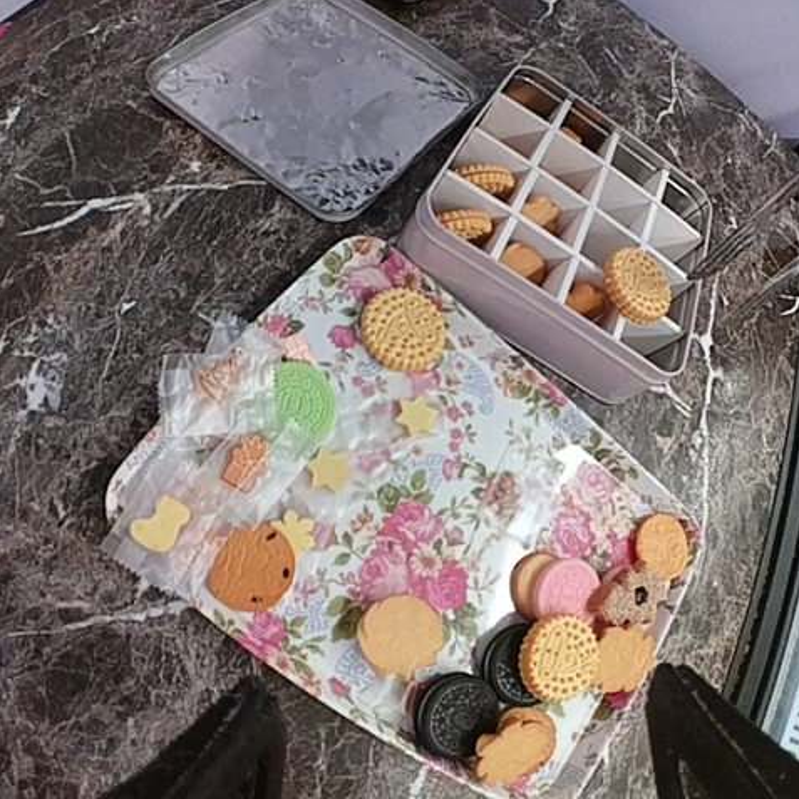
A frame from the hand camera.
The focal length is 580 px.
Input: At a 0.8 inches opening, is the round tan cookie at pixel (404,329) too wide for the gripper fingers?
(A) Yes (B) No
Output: (A) Yes
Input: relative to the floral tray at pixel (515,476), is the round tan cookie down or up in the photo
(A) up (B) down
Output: (A) up
